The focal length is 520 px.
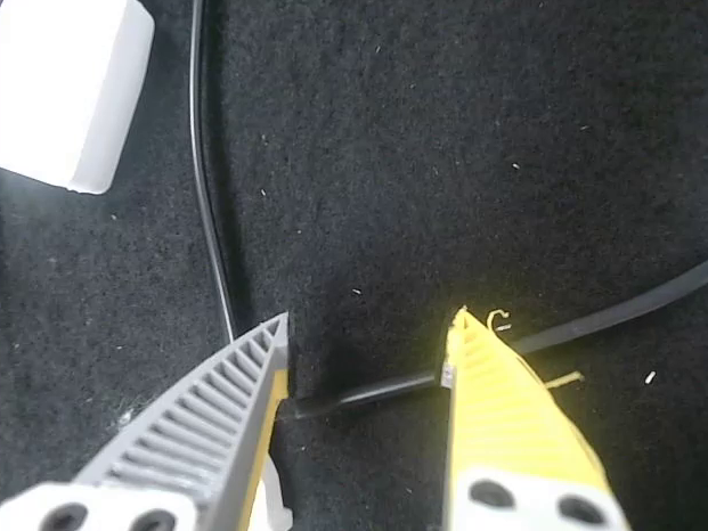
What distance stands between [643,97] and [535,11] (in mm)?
35

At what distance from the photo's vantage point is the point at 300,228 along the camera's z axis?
0.137 m

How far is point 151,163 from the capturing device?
0.138 m

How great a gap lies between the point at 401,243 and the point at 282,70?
2.21 inches

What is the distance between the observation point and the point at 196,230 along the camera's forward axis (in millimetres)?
137

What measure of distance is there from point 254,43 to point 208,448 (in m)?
0.103

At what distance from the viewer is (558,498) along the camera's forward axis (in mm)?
76

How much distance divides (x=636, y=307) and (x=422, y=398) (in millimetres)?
59

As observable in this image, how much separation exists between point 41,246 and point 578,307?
14.2 cm

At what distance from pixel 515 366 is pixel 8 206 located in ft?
0.445

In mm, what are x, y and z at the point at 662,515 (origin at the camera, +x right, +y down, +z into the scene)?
(77, 62, 131)

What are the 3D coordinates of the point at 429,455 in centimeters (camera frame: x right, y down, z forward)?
(1.9, 4.9, 13.5)

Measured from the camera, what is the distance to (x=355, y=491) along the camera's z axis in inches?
5.33

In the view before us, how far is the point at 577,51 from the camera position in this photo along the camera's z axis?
0.442 feet

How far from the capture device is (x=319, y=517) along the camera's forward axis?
0.136 m

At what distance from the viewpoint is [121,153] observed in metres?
0.138

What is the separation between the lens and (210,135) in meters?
0.138

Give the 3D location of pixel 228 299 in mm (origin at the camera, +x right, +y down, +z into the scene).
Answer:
(-33, 9, 136)
